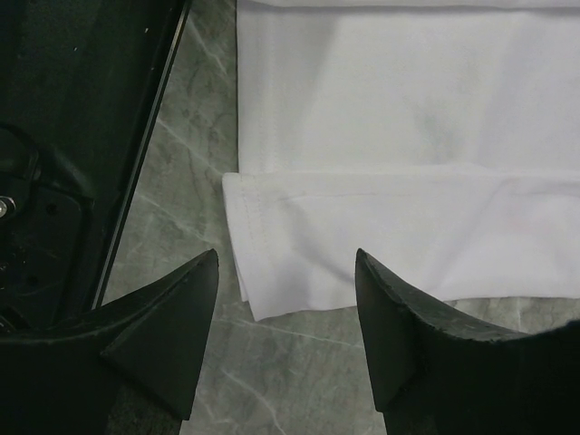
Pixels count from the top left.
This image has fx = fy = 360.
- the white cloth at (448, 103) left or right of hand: right
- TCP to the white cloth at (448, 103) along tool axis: 10 centimeters
